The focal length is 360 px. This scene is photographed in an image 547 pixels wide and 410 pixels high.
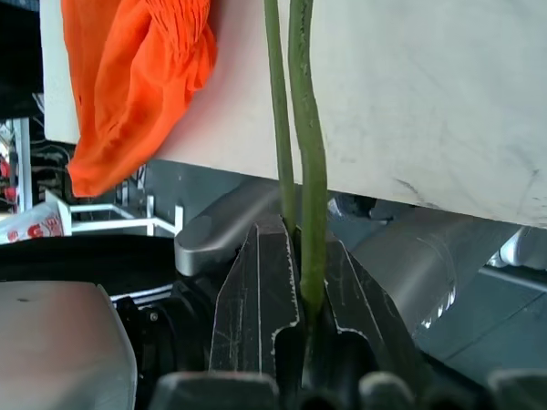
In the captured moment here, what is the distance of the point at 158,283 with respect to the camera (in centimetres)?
81.6

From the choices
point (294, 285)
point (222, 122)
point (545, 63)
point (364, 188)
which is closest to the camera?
point (294, 285)

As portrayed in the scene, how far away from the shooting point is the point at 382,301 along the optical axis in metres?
0.064

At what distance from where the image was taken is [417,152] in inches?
5.25

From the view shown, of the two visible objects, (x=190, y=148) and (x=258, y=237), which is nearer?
(x=258, y=237)

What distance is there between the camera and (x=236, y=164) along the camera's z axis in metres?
0.213

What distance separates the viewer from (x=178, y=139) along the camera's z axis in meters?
0.262

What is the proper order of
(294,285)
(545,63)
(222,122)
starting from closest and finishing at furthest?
(294,285)
(545,63)
(222,122)

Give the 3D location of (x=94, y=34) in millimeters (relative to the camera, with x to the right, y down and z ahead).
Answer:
(-166, -158, 325)

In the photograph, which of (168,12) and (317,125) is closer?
(317,125)

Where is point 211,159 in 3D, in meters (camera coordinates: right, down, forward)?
(-0.040, -0.029, 0.232)

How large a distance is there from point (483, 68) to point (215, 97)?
0.497 feet

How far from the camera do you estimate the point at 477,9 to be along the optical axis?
0.374ft

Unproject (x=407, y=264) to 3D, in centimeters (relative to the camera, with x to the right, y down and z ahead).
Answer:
(11.9, 5.3, 32.2)

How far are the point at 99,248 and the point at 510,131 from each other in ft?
2.835

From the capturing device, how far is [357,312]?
0.061 metres

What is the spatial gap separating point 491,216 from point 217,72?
17.0 cm

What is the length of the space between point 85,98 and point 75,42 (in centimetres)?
5.8

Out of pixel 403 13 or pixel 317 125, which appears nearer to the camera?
pixel 317 125

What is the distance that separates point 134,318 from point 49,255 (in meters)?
0.582

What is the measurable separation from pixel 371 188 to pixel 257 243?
8.6 centimetres

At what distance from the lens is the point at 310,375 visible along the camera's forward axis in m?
0.064

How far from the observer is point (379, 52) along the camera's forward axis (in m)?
0.140
